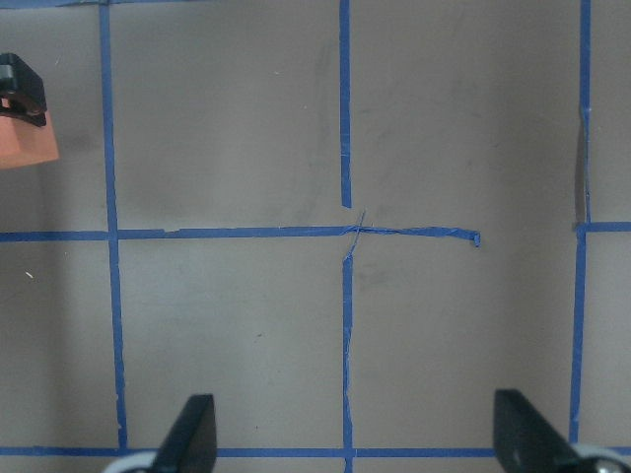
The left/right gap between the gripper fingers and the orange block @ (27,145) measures 10.0 in left.
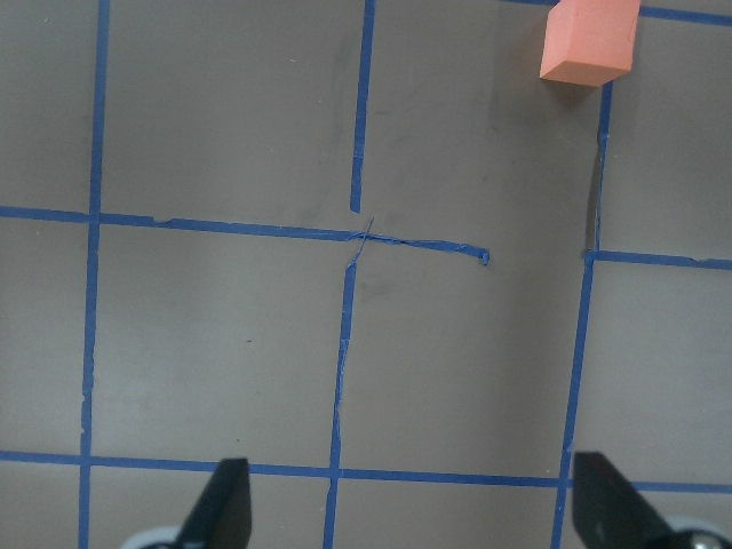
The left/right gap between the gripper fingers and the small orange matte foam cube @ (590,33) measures 6.9 in right.
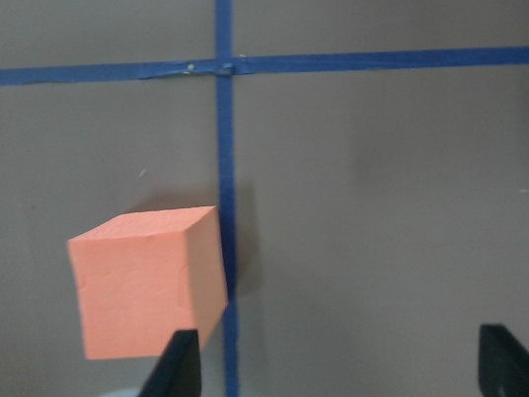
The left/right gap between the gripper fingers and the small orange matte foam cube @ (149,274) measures 3.4 in left.
